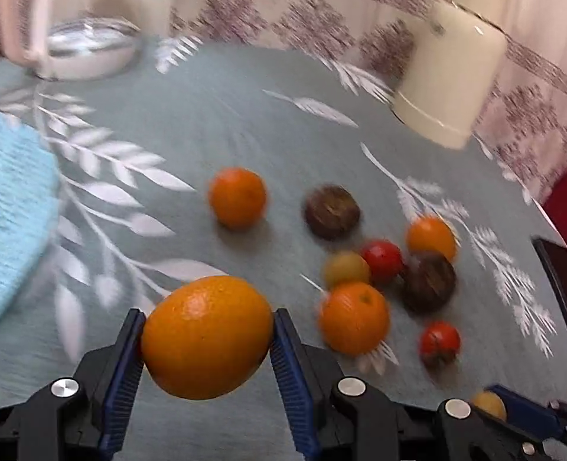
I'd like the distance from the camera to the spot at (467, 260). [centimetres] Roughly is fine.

29cm

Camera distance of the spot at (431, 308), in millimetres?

228mm

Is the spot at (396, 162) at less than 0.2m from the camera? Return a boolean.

false

